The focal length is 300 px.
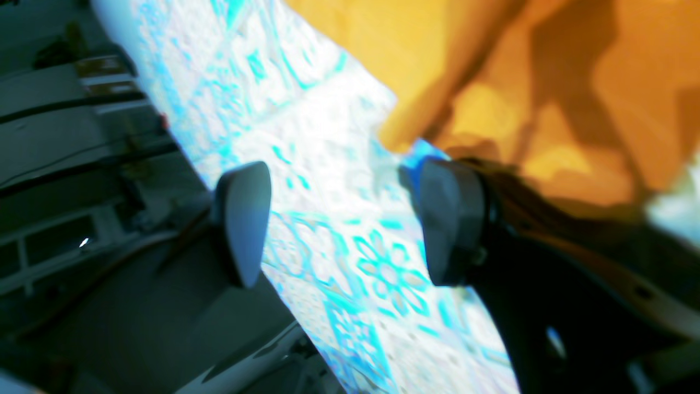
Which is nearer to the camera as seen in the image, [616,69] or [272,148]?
[616,69]

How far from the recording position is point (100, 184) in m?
2.149

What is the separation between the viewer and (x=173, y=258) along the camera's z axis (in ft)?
0.228

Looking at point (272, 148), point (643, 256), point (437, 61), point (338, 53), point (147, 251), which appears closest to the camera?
point (147, 251)

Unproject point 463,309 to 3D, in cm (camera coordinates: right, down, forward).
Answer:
(6.2, 6.3, 17.0)

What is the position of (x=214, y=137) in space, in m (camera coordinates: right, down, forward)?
(-0.194, -0.085, 0.408)

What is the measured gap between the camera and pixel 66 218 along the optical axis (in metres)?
2.119

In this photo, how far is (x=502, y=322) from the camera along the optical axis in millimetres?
78

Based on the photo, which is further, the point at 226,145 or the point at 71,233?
the point at 71,233

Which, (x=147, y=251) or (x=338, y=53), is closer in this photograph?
(x=147, y=251)

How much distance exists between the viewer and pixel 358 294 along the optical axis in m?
0.259

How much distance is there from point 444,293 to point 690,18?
149mm

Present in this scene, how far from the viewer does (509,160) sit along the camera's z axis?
0.117m

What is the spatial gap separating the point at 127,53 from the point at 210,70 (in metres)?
0.558

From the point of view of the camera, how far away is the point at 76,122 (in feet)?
6.985

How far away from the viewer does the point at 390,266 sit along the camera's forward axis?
0.210 m

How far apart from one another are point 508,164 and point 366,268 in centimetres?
14.6

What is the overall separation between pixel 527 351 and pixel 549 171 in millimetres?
66

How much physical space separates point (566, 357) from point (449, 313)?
12.6cm

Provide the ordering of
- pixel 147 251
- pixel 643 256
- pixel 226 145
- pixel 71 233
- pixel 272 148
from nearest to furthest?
pixel 147 251 < pixel 643 256 < pixel 272 148 < pixel 226 145 < pixel 71 233

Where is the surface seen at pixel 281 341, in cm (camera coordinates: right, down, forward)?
(-50.6, 96.8, 202.8)

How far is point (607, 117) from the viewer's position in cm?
8.9

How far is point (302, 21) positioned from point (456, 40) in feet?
0.366
